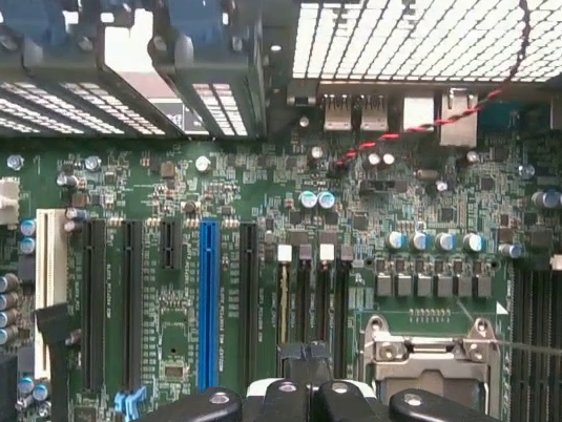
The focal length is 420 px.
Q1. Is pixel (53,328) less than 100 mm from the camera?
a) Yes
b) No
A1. b) No

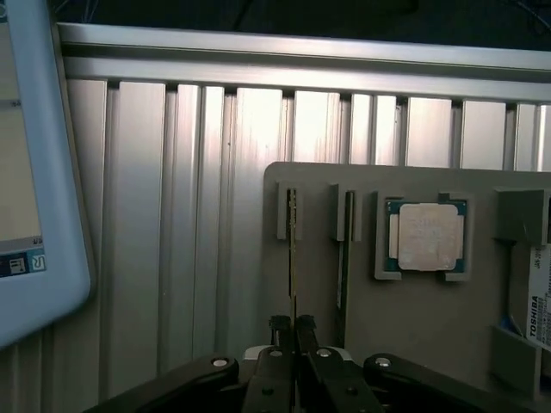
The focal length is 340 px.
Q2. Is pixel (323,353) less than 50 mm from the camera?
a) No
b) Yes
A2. a) No

